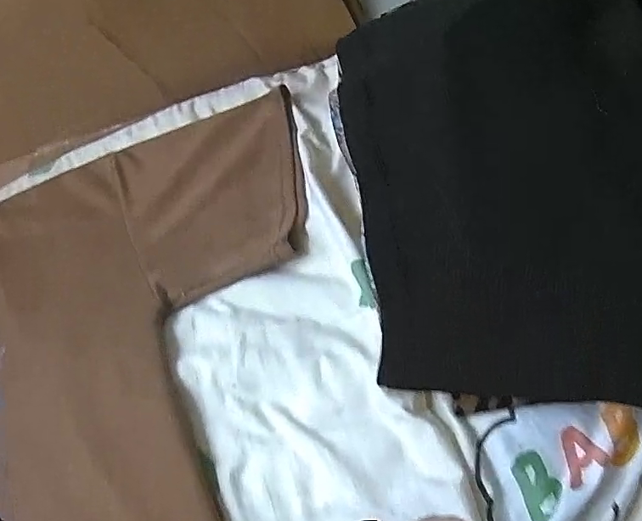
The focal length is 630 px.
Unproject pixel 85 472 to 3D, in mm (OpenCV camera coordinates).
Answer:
(-180, 162, 451)

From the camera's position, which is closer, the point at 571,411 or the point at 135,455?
the point at 571,411

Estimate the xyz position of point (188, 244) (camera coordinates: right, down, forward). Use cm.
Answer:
(-11.1, -1.4, 53.6)

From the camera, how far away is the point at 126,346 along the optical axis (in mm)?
500

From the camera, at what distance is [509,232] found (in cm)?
36.7

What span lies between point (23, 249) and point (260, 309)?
29.0cm

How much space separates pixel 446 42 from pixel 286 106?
0.194 meters

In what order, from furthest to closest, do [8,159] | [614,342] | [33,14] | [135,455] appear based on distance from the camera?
1. [8,159]
2. [33,14]
3. [135,455]
4. [614,342]

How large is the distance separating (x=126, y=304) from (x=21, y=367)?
12.1cm

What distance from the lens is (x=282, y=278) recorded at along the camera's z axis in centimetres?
49.0

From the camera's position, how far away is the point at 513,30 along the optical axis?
404 mm

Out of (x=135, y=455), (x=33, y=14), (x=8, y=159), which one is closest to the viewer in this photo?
(x=135, y=455)

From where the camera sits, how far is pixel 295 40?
1.942 feet

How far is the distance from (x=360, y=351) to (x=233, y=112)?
28.1cm

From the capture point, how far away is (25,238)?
2.025ft

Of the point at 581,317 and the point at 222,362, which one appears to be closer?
the point at 581,317

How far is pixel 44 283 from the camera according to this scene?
0.573m

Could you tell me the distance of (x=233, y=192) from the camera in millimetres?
552

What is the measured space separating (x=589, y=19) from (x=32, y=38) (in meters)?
0.514

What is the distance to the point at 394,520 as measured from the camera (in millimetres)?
362

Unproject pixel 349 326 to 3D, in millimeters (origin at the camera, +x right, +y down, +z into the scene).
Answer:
(20, 45, 448)

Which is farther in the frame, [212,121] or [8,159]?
[8,159]

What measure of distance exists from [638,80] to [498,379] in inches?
8.72
